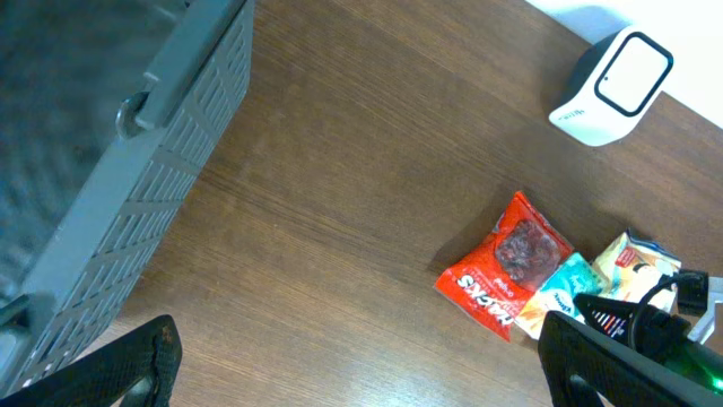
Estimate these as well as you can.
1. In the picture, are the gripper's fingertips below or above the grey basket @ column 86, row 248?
Below.
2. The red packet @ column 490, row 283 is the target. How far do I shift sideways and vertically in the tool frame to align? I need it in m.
Right 0.155 m and down 0.209 m.
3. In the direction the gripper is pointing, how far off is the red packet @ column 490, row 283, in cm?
About 28.7 cm.
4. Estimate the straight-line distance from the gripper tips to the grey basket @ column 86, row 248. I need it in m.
About 0.126 m.
